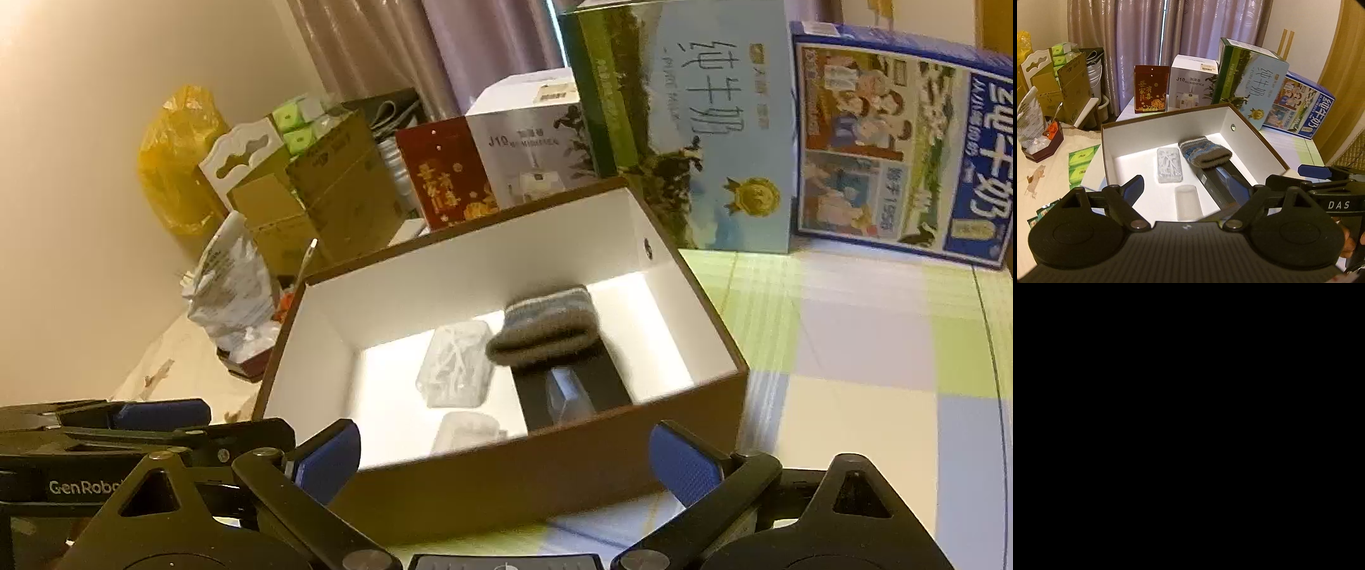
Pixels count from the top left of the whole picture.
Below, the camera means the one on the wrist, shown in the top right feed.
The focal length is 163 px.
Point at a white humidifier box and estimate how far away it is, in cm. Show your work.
Pixel: (1193, 87)
Endpoints: (1169, 82), (1214, 88)
Span in the image = √((1214 - 1169)² + (88 - 82)²) = 45 px
True span ≈ 13.2 cm
Depth = focal length · true span / span in the image = 163 · 13.2 / 45 = 47.8 cm
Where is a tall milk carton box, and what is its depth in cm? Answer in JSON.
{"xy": [1249, 85], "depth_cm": 43.5}
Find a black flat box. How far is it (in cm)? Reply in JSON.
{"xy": [1217, 185], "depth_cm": 33.6}
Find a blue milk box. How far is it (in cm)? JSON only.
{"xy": [1300, 104], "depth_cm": 48.4}
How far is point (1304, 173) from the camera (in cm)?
20.1
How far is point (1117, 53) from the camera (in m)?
1.230
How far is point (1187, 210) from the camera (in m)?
0.322
